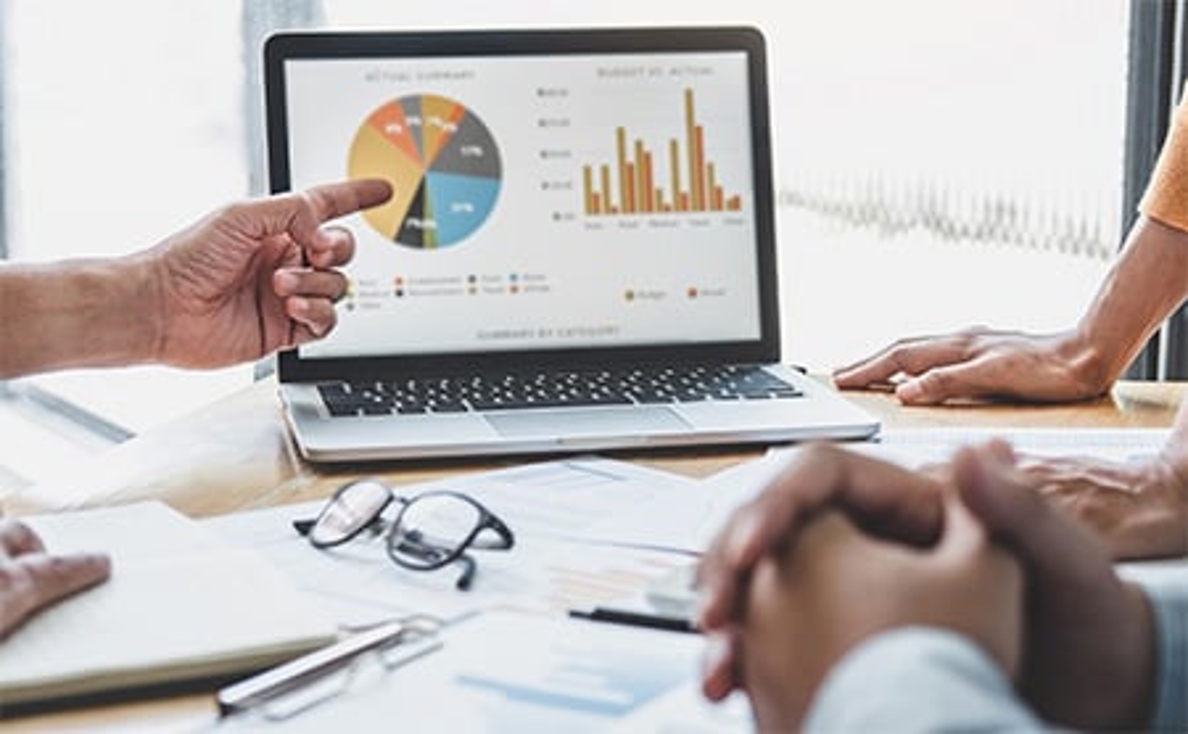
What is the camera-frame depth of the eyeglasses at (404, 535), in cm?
112.0
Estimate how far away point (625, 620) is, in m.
0.95
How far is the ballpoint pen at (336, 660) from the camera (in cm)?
88.2
